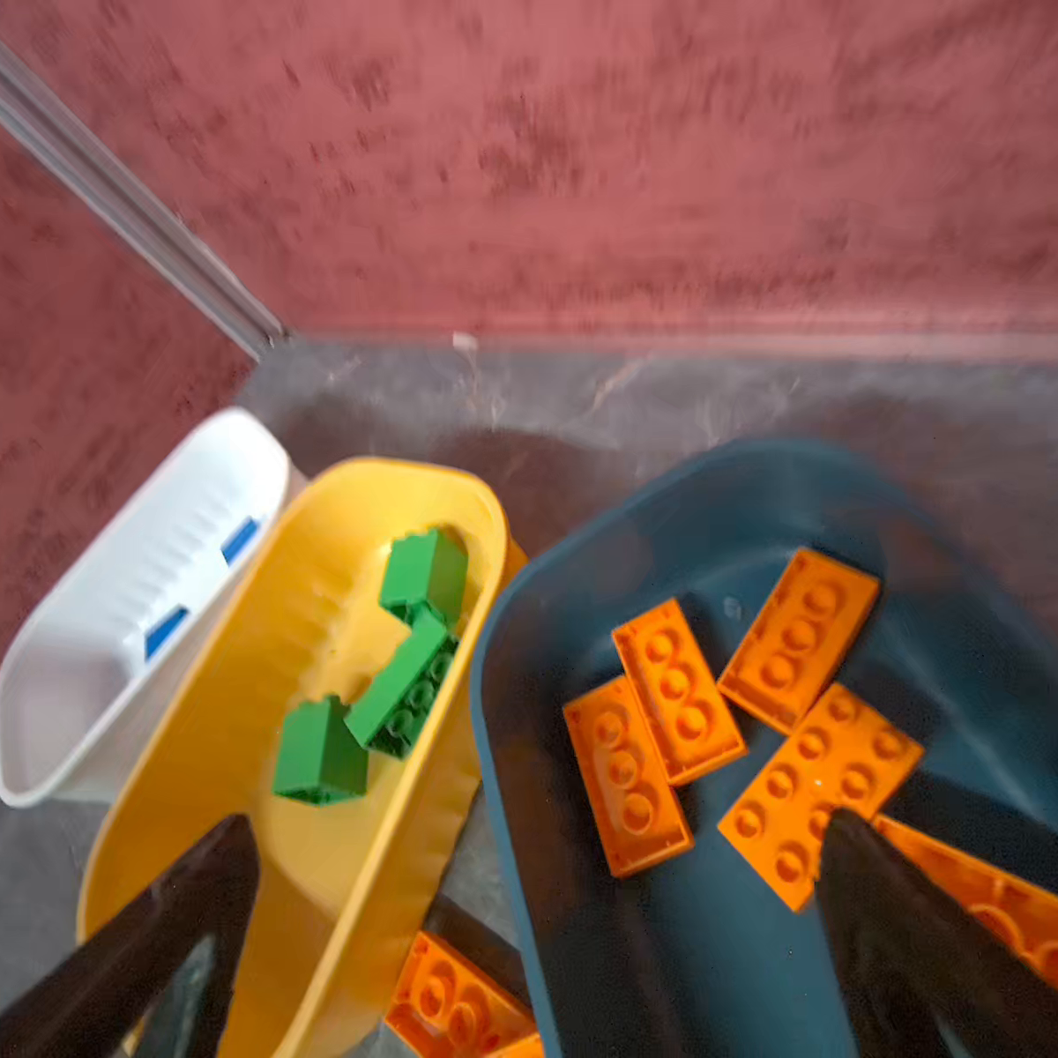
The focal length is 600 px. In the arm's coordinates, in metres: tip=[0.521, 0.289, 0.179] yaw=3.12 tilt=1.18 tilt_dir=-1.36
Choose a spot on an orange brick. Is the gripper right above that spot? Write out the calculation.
Orange brick: pixel (641, 828)
Going straight down, the gripper lands at: (739, 928)
Error right in the picture ≈ -0.027 m
Error up in the picture ≈ 0.030 m
Picture right, in the arm's axes = (cos(yaw), sin(yaw)) = (cos(3.12), sin(3.12)) = (-1.000, 0.022)
Picture up, in the arm's axes = (-sin(yaw), cos(yaw)) = (-0.022, -1.000)
Move = error right · picture right + error up · picture up = -0.027 · (-1.000, 0.022) + 0.030 · (-0.022, -1.000) = (0.026, -0.031) m
Goal = tip + move = (0.521, 0.289) + (0.026, -0.031) = (0.547, 0.258) m
Distance to move = √(0.026² + (-0.031)²) = 0.040 m
Lined up (within 0.02 m)? 0.040 ≥ 0.02, so no
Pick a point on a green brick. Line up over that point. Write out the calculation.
Green brick: pixel (324, 762)
Going straight down, the gripper lands at: (739, 928)
Error right in the picture ≈ -0.173 m
Error up in the picture ≈ 0.067 m
Picture right, in the arm's axes = (cos(yaw), sin(yaw)) = (cos(3.12), sin(3.12)) = (-1.000, 0.022)
Picture up, in the arm's axes = (-sin(yaw), cos(yaw)) = (-0.022, -1.000)
Move = error right · picture right + error up · picture up = -0.173 · (-1.000, 0.022) + 0.067 · (-0.022, -1.000) = (0.172, -0.071) m
Goal = tip + move = (0.521, 0.289) + (0.172, -0.071) = (0.693, 0.218) m
Distance to move = √(0.172² + (-0.071)²) = 0.186 m
Lined up already (within 0.02 m)? 0.186 ≥ 0.02, so no
